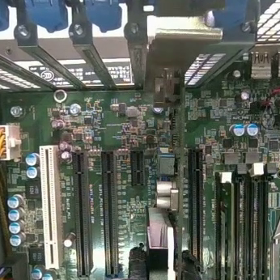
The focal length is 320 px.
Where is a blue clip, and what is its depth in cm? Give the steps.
Pixel: (43, 1)
Edges: (28, 8), (63, 0)
Size in the image = √((63 - 28)² + (8 - 0)²) = 36 px
True size ≈ 1.2 cm
Distance = focal length × true size / size in the image = 320 × 1.2 / 36 = 10.7 cm
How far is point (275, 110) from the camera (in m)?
0.23
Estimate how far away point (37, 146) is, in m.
0.23
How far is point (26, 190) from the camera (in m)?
0.23
